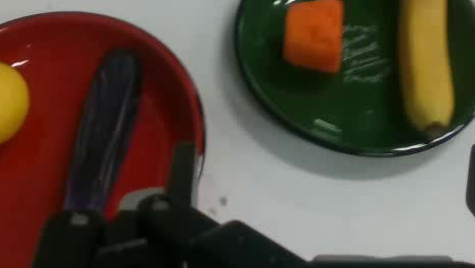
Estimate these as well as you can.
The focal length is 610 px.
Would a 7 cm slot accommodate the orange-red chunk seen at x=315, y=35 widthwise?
yes
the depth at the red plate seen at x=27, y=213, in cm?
46.9
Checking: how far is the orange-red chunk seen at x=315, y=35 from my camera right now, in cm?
49.0
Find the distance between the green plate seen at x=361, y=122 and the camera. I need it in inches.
19.9
